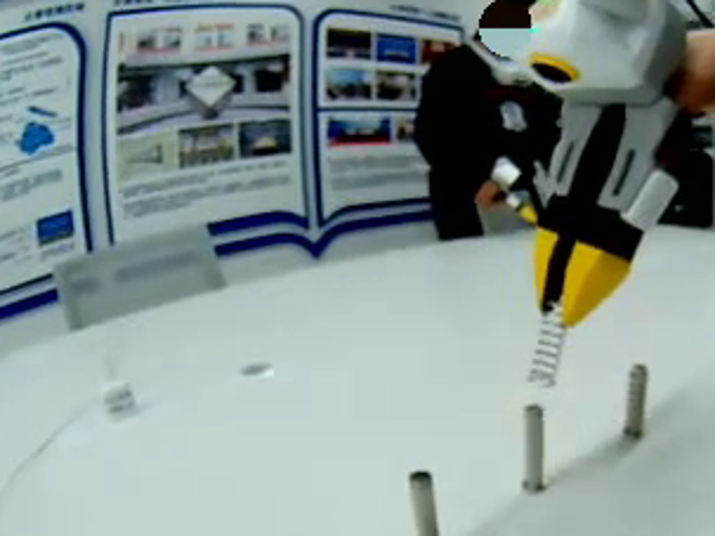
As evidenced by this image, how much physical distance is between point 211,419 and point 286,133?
203.4 cm

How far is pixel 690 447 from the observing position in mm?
287

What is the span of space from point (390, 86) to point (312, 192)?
27.57 inches

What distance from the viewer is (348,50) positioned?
7.877ft

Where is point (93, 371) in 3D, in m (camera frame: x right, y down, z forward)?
(-0.405, 0.127, 0.663)

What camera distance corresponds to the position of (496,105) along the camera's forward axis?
145.8cm

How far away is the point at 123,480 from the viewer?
0.364 meters

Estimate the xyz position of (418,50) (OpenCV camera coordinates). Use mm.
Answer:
(260, -1205, 2589)

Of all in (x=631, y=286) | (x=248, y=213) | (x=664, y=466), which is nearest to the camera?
(x=664, y=466)

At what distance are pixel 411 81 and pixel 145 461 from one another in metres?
2.542

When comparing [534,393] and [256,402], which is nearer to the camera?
[534,393]

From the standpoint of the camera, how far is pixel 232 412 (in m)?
0.469

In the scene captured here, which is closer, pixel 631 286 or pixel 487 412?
pixel 487 412

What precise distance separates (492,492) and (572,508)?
0.054 metres

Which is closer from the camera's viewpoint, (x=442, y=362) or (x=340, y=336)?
(x=442, y=362)

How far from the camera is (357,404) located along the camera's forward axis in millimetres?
448

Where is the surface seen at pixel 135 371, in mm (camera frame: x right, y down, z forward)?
(-315, 123, 637)

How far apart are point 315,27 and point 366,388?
7.390ft

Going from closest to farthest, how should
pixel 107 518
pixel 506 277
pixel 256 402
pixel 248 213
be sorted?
1. pixel 107 518
2. pixel 256 402
3. pixel 506 277
4. pixel 248 213

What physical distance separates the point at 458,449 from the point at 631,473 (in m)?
0.128

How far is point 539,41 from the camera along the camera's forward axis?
8.34 inches

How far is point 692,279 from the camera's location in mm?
777

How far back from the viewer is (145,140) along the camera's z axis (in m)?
2.003
